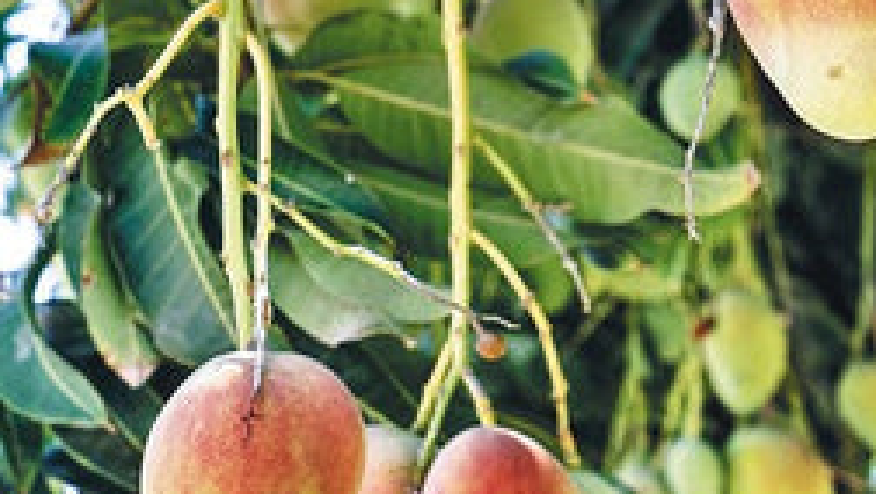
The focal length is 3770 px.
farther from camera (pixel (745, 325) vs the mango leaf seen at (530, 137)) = pixel (745, 325)
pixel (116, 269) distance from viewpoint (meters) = 1.717
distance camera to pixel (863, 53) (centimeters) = 131.8
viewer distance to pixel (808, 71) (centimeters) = 132.1
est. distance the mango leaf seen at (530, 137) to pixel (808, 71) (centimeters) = 49.6
